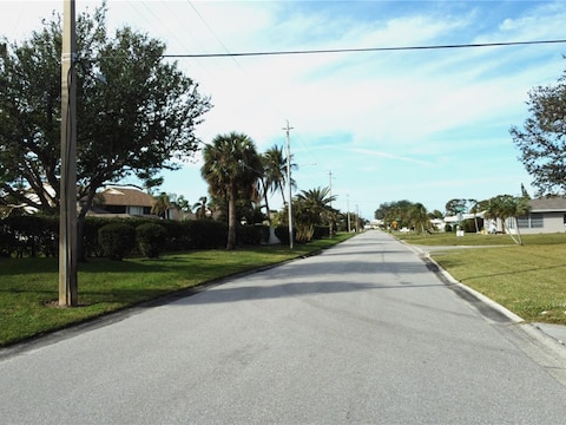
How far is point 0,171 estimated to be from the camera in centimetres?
1939

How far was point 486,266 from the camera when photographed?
22379mm

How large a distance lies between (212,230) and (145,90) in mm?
21183

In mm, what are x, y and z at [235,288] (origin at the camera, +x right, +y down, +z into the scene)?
(-1362, 2166, 15828)

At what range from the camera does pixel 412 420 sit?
486 cm

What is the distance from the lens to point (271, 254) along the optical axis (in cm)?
3452

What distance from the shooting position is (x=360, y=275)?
1927 centimetres

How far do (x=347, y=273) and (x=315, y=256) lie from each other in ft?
46.1

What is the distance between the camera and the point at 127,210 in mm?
67710

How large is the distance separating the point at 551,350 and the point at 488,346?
0.81 metres

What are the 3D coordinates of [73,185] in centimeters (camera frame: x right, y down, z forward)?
(-458, -58, 1209)

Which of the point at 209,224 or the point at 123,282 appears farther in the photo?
the point at 209,224

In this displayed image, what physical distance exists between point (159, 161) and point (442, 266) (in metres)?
12.7

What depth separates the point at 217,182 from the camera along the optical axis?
39886mm

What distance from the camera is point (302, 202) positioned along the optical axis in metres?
65.1

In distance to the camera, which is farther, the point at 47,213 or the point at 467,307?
the point at 47,213

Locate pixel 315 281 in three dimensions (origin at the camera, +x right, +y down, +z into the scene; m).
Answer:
(1.01, 2.16, 17.41)

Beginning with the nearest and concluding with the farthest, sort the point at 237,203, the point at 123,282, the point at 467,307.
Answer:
the point at 467,307
the point at 123,282
the point at 237,203

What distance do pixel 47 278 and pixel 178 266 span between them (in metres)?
7.20

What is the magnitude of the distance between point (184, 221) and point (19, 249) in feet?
45.8

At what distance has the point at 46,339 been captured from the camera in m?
8.77

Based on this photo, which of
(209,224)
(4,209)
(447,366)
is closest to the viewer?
(447,366)

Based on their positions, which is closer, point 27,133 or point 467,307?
point 467,307
